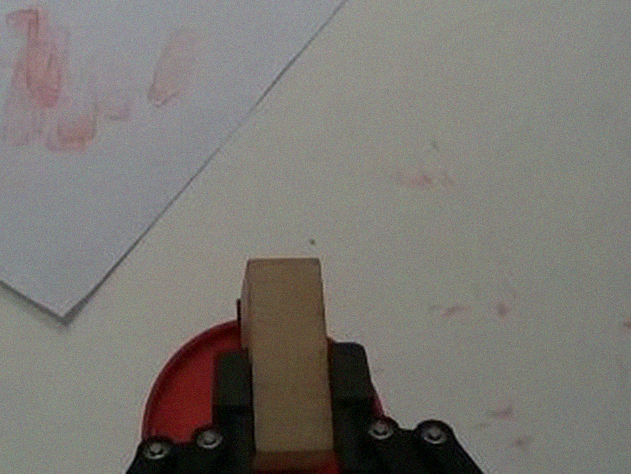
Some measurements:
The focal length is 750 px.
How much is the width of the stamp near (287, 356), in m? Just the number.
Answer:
0.017
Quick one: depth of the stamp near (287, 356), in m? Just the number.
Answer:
0.165
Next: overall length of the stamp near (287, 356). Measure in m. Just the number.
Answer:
0.046
